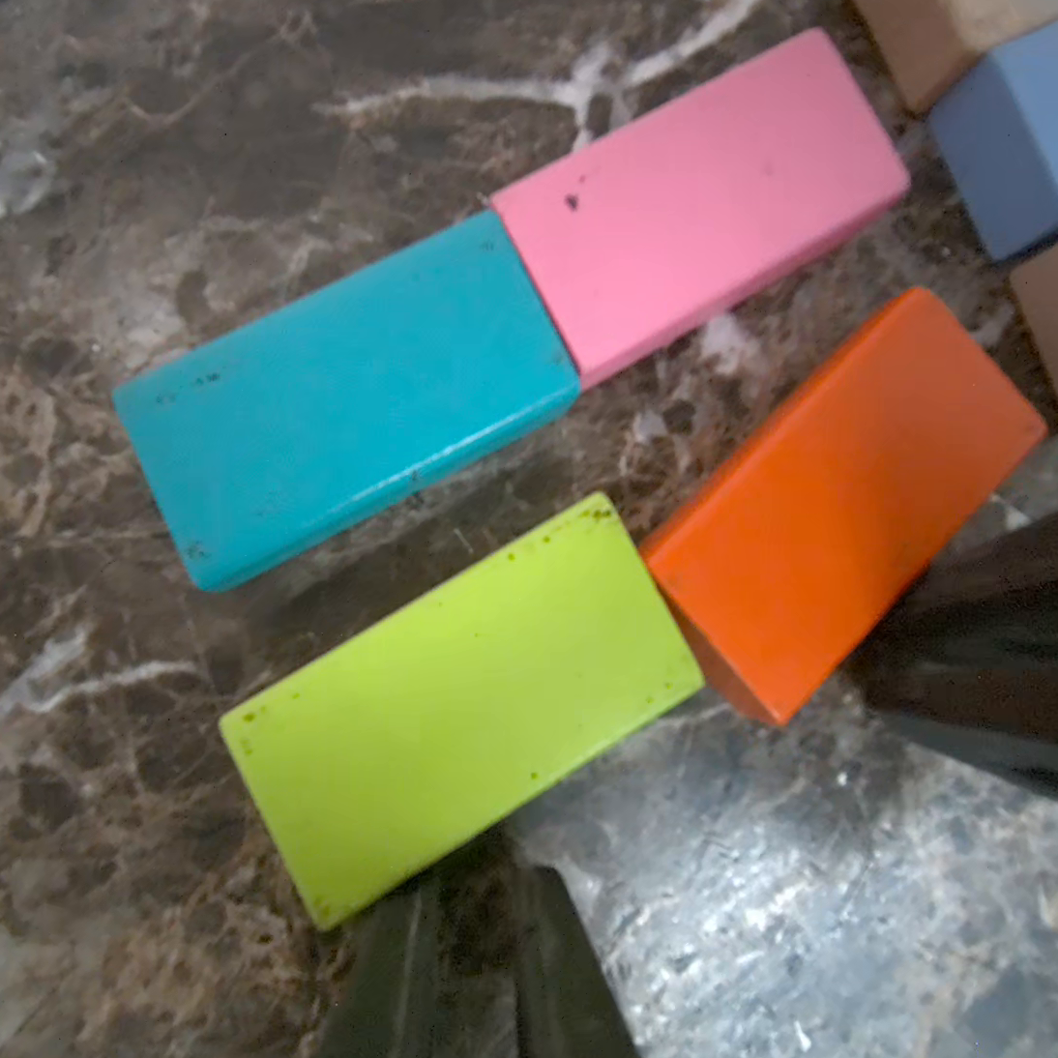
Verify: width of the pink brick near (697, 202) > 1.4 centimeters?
yep
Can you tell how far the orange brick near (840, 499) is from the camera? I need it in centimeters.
9.5
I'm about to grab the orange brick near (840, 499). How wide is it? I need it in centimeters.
3.0
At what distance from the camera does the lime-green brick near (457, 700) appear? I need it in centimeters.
8.9
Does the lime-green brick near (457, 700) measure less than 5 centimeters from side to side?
yep
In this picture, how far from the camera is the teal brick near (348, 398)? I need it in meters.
0.091
